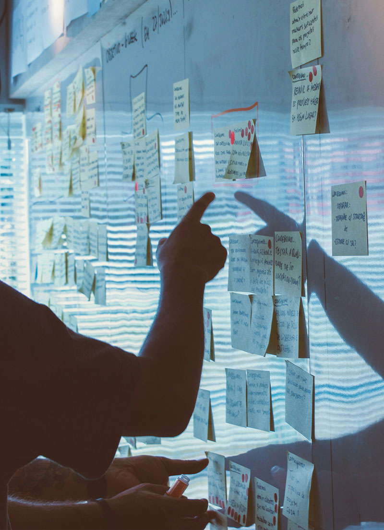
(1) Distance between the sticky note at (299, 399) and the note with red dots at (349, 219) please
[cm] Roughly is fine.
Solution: 22
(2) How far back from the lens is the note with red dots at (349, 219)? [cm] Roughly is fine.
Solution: 93
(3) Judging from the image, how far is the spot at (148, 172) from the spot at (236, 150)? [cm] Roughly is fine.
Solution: 29
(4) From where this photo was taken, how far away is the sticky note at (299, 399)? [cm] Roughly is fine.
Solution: 102
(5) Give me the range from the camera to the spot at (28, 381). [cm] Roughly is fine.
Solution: 84
